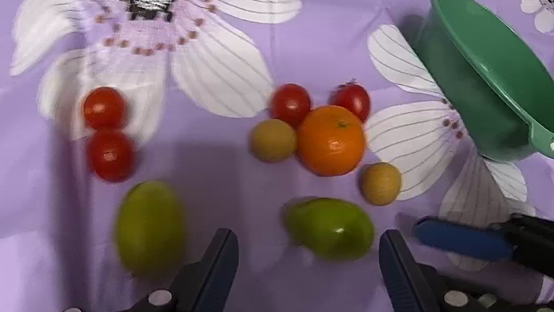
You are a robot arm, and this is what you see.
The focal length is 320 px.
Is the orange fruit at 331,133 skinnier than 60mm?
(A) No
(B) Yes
(B) Yes
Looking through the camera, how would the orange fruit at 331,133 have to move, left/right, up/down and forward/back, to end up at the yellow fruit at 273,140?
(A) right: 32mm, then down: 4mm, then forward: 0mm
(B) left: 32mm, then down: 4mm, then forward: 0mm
(B) left: 32mm, then down: 4mm, then forward: 0mm
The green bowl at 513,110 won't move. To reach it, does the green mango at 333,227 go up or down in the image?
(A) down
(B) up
(B) up
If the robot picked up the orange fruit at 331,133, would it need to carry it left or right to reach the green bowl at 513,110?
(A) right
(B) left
(A) right
